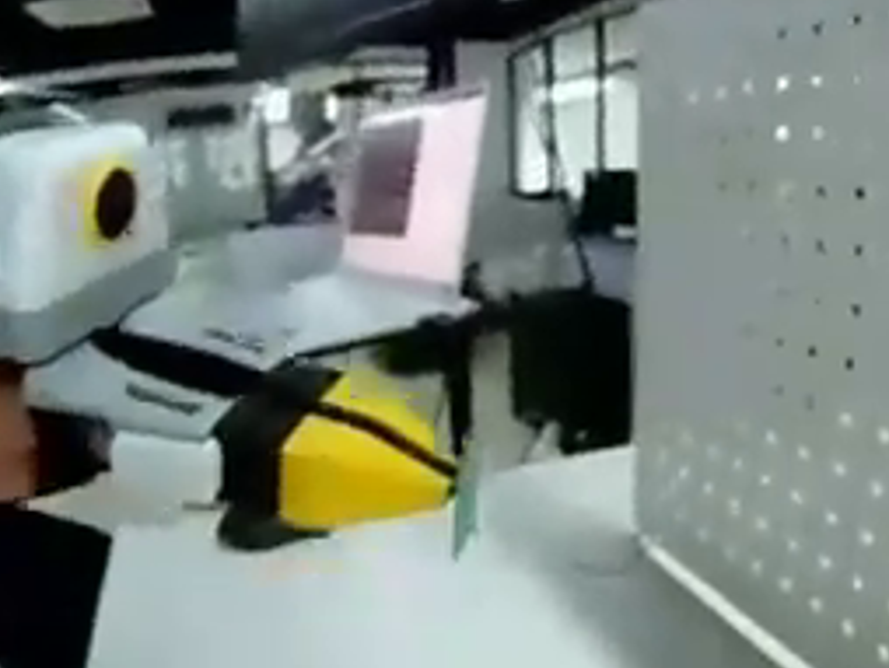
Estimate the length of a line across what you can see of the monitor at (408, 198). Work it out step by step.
True size ≈ 22.0 cm
Edge pixels: (397, 273), (423, 100)
Apparent size = √((423 - 397)² + (273 - 100)²) = 175 px
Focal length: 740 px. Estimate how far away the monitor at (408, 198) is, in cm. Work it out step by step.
Distance from the camera = focal length × true size / apparent size = 740 × 22.0 / 175 = 93.0 cm
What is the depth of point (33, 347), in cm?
17.9
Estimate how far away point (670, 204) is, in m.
0.436
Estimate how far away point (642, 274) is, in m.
0.475
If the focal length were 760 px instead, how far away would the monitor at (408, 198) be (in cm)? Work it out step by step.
Distance from the camera = focal length × true size / apparent size = 760 × 22.0 / 175 = 95.5 cm
